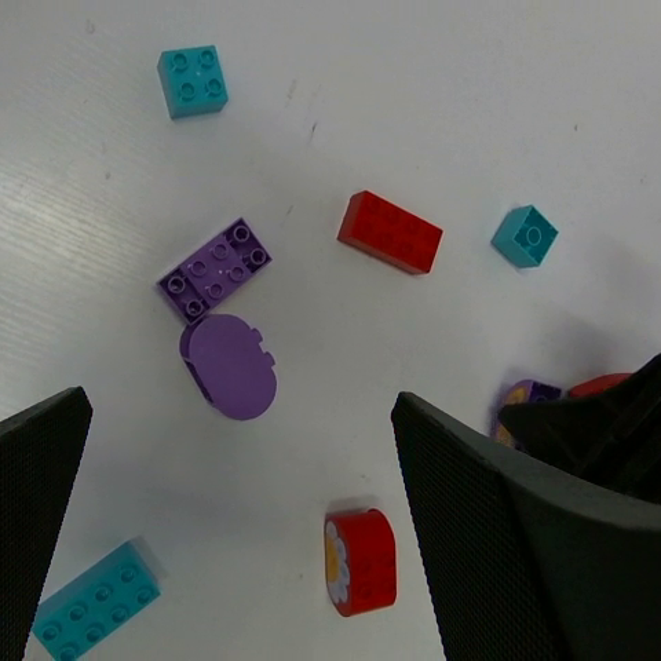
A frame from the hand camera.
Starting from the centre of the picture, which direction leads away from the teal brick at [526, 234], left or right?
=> left
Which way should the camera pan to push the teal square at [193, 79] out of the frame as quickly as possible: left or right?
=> right
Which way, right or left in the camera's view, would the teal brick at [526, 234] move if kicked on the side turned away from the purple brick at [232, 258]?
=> left
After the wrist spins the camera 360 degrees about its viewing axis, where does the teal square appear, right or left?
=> left
